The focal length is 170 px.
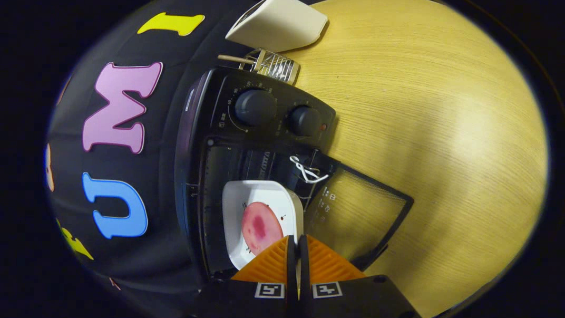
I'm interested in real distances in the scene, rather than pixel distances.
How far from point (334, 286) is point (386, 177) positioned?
7.05 inches

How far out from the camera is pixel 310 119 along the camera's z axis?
0.18 metres

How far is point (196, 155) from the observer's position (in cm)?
14.1

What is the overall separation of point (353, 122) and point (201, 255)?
0.991ft

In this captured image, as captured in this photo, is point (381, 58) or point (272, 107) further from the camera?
point (381, 58)

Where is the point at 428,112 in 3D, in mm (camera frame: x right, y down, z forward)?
(174, -69, 146)

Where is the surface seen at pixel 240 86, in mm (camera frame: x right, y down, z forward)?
(-39, -74, 140)

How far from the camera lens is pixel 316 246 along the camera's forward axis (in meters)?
0.12

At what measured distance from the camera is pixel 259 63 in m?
0.29

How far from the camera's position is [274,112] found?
157 millimetres

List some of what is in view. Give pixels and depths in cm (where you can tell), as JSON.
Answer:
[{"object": "small shiny wire rack", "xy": [273, 66]}, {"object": "pale wooden table", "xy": [432, 129], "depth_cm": 14.4}, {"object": "white plate", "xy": [242, 198]}]

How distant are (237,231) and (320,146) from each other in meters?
0.19

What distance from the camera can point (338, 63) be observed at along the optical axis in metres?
0.25

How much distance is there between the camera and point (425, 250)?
13.0cm

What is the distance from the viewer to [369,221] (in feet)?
0.66

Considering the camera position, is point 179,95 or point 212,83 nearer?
point 212,83

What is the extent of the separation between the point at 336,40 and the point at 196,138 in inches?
12.78

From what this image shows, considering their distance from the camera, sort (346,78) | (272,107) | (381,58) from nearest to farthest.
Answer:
(272,107) < (381,58) < (346,78)
